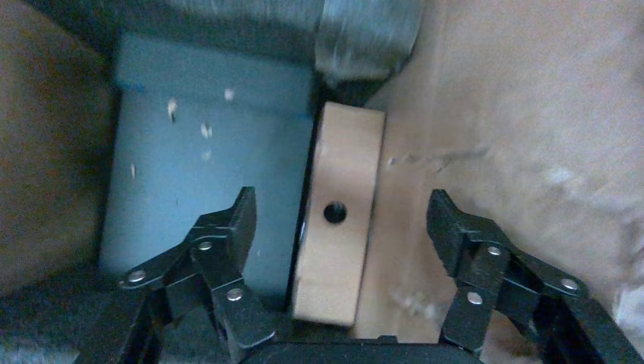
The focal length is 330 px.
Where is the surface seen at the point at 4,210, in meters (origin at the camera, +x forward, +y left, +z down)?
(0.239, 0.232, 0.018)

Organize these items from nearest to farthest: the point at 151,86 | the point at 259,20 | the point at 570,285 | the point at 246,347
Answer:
the point at 246,347, the point at 570,285, the point at 259,20, the point at 151,86

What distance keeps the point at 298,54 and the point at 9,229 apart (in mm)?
253

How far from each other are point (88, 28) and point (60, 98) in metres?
0.063

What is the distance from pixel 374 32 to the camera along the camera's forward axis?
7.98 inches

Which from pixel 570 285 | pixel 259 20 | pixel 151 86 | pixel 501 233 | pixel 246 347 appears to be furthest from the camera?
pixel 151 86

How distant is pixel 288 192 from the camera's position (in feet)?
1.001

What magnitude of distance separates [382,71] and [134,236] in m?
0.254

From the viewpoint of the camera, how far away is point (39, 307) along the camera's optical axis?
0.796ft

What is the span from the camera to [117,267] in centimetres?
29.5

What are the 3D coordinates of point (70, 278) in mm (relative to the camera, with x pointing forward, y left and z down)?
(296, 229, 84)

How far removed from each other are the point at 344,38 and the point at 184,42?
13.7 centimetres

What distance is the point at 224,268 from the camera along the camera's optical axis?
96 mm

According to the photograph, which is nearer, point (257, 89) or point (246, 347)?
point (246, 347)

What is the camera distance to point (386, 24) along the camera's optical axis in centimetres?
19.9

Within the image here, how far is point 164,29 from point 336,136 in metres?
0.152

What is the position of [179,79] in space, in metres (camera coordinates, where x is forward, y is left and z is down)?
(0.269, 0.118, -0.087)

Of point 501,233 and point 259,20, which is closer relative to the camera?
point 501,233

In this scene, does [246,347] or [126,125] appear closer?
[246,347]

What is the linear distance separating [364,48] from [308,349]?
0.196 metres

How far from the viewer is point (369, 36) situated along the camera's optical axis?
0.205 metres

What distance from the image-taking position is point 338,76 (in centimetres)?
26.2

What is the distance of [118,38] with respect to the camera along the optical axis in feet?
0.863
